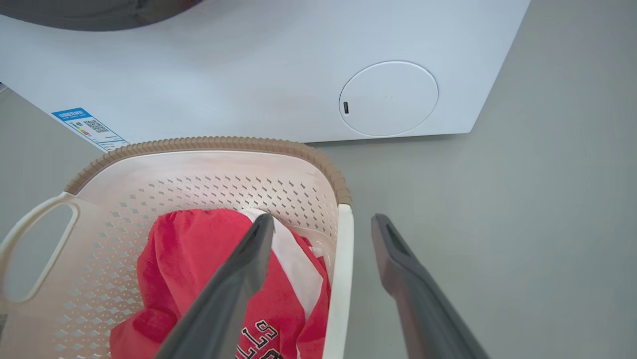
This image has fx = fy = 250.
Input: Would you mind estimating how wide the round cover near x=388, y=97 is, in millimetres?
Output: 118 millimetres
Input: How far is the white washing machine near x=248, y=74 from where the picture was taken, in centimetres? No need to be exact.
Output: 29 centimetres
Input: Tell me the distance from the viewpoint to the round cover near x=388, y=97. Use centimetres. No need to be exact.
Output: 30 centimetres
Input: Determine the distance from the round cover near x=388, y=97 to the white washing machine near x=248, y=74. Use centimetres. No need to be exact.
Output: 17 centimetres
